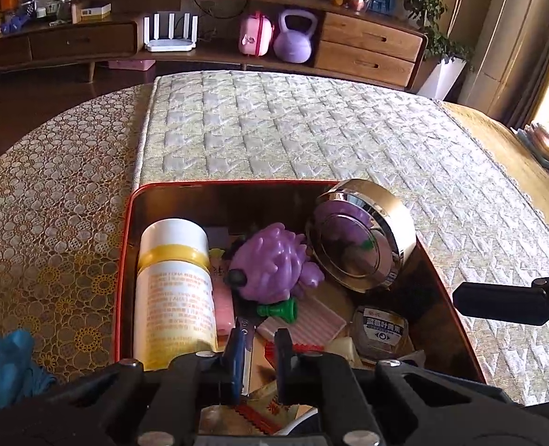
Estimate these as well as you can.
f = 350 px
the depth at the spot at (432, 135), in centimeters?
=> 49.6 centimeters
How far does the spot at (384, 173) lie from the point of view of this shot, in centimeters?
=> 38.4 centimeters
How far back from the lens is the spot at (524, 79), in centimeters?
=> 140.9 centimeters
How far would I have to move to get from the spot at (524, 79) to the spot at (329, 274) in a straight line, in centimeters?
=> 192.2 centimeters
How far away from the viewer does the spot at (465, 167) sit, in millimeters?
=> 447 millimeters
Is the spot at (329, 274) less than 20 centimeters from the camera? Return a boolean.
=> False
